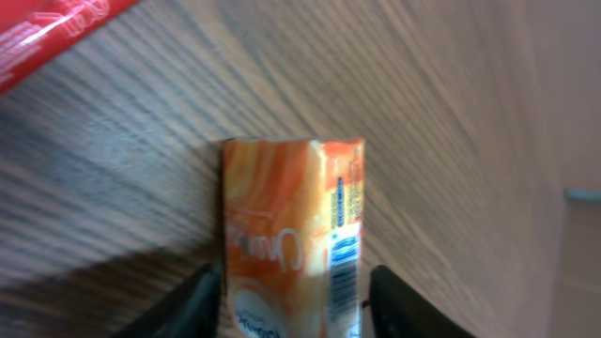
Q: does the gripper need to shift left to line up with the small red packet at column 44, row 24
A: Yes.
Q: How far must I translate sideways so my jaws align with the small orange packet at column 293, row 179? Answer in cm. Just the number. Use signs: + is right.
A: -0.1
Q: For the tool to point directly at the small red packet at column 44, row 24, does it move up or down in the camera picture?
A: up
Q: how far do the fingers have to go forward to get to the small red packet at column 44, row 24
Answer in cm. Just the number.
A: 1.2
